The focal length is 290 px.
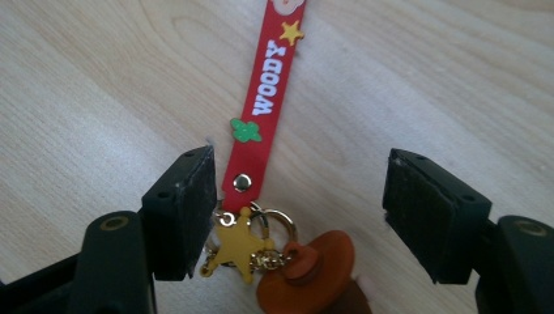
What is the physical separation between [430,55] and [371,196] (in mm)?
72

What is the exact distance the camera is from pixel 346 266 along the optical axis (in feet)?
0.340

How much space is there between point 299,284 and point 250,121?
0.070 meters

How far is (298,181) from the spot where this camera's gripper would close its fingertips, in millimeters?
17

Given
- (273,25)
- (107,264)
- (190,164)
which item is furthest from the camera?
(273,25)

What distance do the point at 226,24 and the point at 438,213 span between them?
118 mm

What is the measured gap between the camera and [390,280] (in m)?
0.126

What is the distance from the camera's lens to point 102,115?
13.1cm

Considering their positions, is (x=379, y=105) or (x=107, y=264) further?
(x=379, y=105)

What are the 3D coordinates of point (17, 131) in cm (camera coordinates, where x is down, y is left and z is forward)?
(-1.2, 12.0, 13.0)

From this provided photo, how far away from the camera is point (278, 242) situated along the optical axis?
0.127m

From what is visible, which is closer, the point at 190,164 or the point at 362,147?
the point at 190,164

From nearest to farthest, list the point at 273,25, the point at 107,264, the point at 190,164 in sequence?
the point at 107,264 → the point at 190,164 → the point at 273,25

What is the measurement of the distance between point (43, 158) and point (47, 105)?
25mm

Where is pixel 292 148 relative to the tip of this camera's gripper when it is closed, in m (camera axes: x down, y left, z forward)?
(-0.010, 0.002, 0.018)

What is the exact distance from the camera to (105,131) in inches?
5.14

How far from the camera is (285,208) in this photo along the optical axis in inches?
5.04

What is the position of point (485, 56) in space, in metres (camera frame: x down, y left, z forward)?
(-0.047, -0.099, 0.133)

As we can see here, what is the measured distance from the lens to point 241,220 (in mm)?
122

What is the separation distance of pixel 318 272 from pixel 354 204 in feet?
0.119

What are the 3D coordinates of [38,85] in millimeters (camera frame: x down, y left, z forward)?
(-33, 112, 132)

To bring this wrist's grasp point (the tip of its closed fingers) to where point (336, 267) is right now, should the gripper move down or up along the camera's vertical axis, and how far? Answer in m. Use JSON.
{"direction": "down", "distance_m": 0.034}

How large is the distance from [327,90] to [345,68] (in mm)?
14

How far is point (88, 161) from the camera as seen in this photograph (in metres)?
0.129

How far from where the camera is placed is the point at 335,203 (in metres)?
0.128

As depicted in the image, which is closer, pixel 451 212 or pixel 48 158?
pixel 451 212

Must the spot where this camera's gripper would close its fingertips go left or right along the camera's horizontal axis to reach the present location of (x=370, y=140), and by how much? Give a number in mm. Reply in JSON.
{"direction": "right", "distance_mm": 34}
